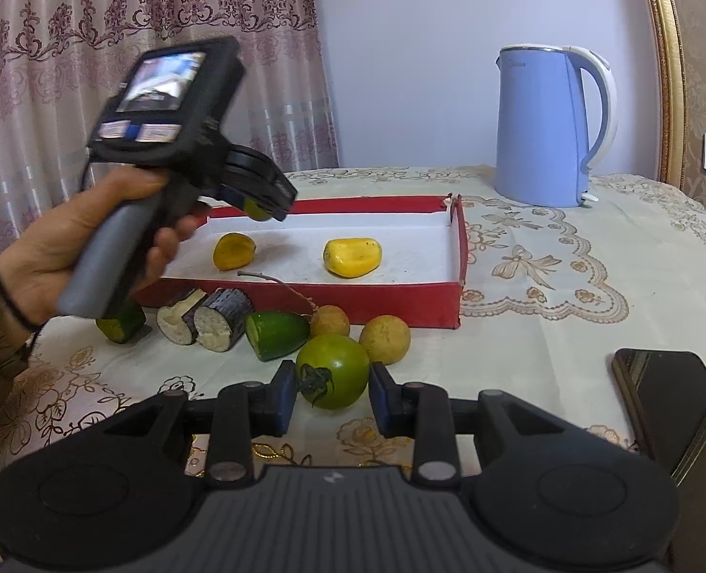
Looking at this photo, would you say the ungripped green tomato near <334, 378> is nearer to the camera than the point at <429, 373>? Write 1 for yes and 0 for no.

1

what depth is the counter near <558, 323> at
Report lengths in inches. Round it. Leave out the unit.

9

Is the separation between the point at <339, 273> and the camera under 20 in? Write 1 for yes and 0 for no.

1

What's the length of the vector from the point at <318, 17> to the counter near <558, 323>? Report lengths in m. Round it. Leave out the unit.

1.51

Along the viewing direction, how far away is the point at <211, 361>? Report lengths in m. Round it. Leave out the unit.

0.22

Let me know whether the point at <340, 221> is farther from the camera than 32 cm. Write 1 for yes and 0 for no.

1

